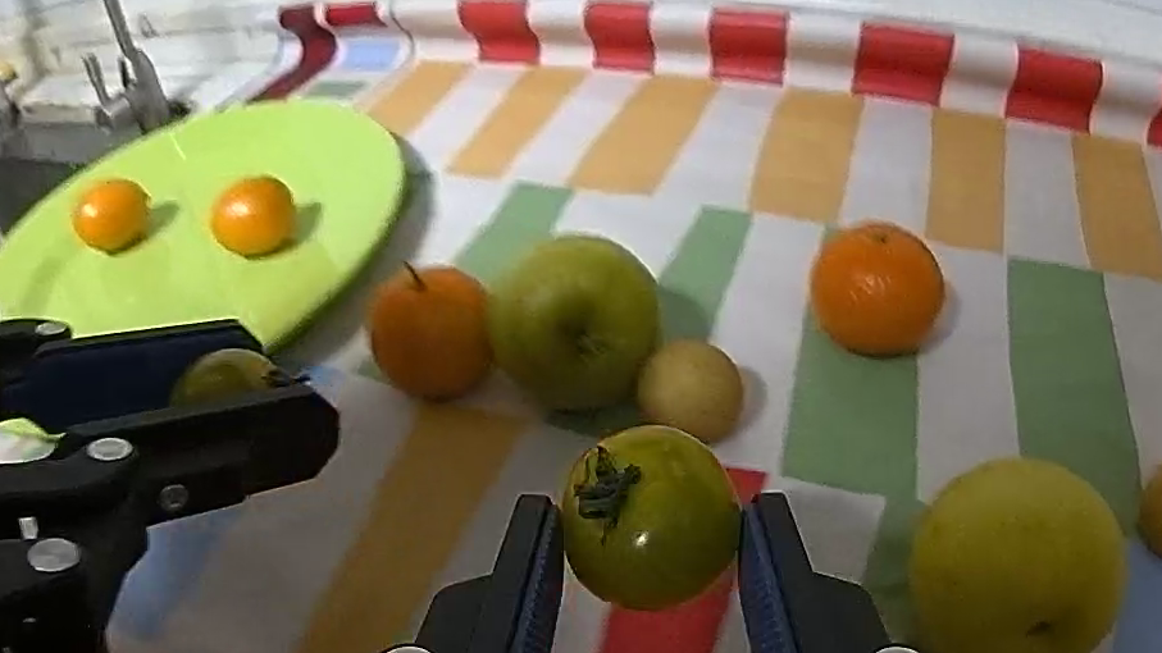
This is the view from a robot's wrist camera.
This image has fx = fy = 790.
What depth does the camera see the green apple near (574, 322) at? The green apple near (574, 322) has a depth from the camera of 20.6 cm.
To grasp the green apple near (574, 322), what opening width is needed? The width across the green apple near (574, 322) works out to 4.6 cm.
